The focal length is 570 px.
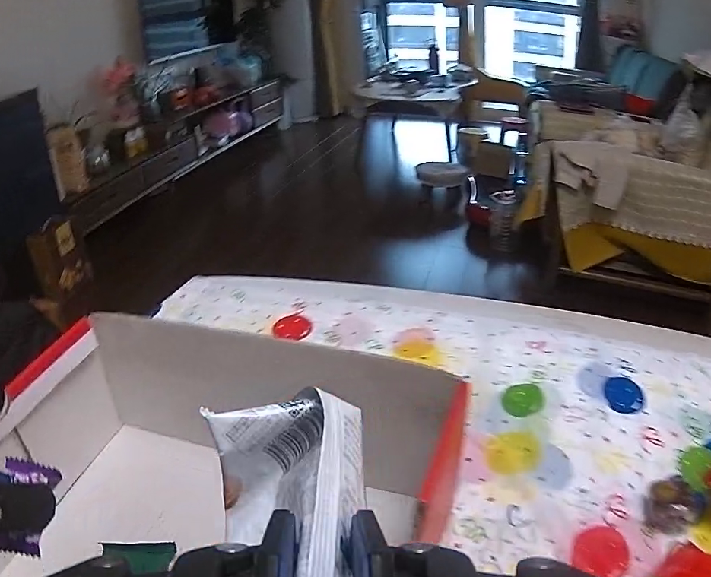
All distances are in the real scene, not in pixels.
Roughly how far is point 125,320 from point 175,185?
3.21 meters

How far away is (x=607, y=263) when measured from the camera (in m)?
1.97

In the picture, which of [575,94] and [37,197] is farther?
[575,94]

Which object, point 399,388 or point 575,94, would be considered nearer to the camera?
point 399,388

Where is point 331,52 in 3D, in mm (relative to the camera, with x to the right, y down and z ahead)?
(-176, -2048, 4586)

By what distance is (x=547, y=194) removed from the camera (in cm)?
195.1

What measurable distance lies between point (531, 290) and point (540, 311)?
63.98 inches

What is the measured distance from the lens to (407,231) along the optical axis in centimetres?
264.6

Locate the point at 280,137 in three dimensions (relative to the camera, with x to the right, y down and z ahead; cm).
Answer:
(-57.3, -120.3, 434.1)

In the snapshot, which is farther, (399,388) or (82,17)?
(82,17)

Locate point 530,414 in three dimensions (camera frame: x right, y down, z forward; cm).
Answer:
(14.2, 9.8, 43.6)

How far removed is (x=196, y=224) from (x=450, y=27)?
3052 mm

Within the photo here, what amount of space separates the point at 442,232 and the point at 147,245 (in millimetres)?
1402

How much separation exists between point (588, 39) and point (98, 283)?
13.396 feet

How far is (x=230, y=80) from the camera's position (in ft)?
12.76

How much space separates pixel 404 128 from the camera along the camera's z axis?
14.032 feet

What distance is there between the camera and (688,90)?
197.0cm

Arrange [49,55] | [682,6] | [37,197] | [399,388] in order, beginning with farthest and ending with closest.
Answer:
[682,6] → [49,55] → [37,197] → [399,388]

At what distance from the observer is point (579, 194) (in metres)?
1.81

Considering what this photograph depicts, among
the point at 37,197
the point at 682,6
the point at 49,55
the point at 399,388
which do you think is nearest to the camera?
the point at 399,388

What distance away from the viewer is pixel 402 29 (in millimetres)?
4673

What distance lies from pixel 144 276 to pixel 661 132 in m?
2.23

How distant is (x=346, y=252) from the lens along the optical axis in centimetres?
246.4
